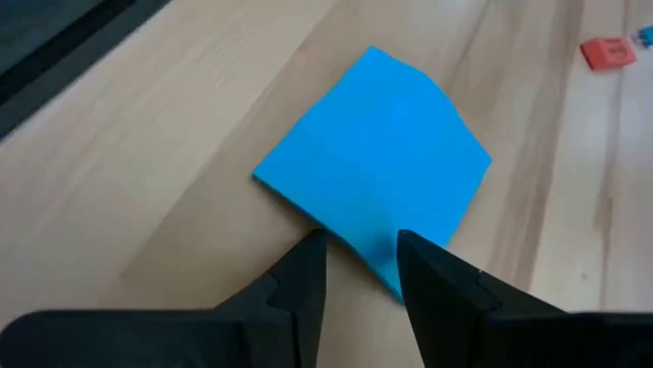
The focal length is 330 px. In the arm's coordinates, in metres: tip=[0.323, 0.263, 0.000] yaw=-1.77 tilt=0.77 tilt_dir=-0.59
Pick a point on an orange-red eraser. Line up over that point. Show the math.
Orange-red eraser: pixel (608, 52)
Going straight down, the gripper lands at: (353, 244)
Error right in the picture ≈ 0.190 m
Error up in the picture ≈ 0.139 m
Picture right, in the arm's axes = (cos(yaw), sin(yaw)) = (cos(-1.77), sin(-1.77)) = (-0.198, -0.980)
Picture up, in the arm's axes = (-sin(yaw), cos(yaw)) = (0.980, -0.198)
Move = error right * picture right + error up * picture up = 0.190 * (-0.198, -0.980) + 0.139 * (0.980, -0.198) = (0.099, -0.214) m
Goal = tip + move = (0.323, 0.263) + (0.099, -0.214) = (0.422, 0.049) m
Length of the move = sqrt(0.099^2 + (-0.214)^2) = 0.236 m
Already lined up (within 0.02 m)? 0.236 >= 0.02, so no
